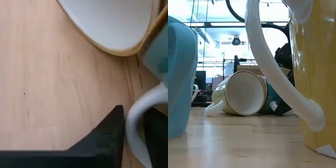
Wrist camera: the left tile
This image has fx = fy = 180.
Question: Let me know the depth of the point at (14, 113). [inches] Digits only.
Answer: 4.4

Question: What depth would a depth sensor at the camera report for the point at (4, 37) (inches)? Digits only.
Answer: 5.1

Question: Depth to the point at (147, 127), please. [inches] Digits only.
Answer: 3.5

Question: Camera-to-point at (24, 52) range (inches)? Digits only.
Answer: 4.9

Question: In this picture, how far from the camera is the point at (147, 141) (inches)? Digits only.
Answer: 3.5

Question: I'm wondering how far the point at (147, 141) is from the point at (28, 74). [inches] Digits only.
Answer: 3.2

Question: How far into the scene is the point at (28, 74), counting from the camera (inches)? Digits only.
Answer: 4.7

